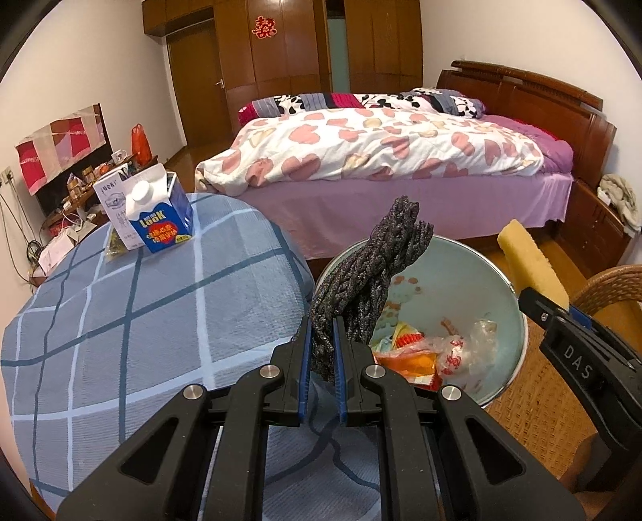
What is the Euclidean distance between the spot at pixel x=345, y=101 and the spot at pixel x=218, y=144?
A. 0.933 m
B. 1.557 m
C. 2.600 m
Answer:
C
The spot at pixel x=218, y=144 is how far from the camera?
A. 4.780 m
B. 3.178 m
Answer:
B
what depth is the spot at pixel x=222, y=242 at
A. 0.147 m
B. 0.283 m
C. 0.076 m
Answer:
B
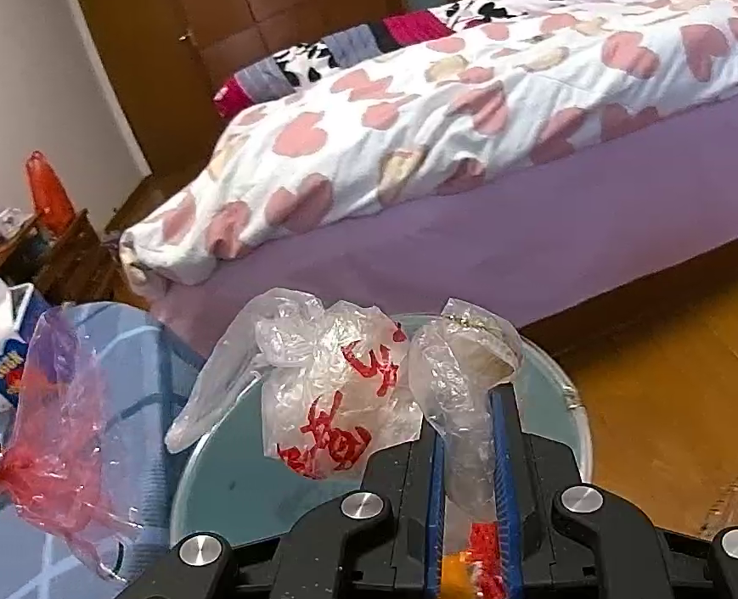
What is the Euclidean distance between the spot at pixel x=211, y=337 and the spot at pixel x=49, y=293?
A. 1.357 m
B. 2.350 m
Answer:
A
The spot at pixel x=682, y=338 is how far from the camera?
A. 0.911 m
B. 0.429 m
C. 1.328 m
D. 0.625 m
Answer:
A
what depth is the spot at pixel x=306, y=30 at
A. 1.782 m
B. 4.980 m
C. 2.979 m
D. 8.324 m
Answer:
C
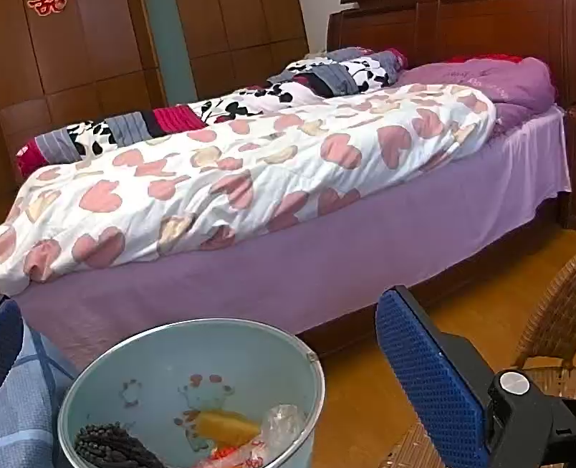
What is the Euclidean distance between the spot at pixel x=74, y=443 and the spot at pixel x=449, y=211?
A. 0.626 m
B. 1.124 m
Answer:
B
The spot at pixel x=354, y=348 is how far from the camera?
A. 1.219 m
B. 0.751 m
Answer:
A
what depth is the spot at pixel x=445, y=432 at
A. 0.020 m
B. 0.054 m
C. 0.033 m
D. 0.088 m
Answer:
D
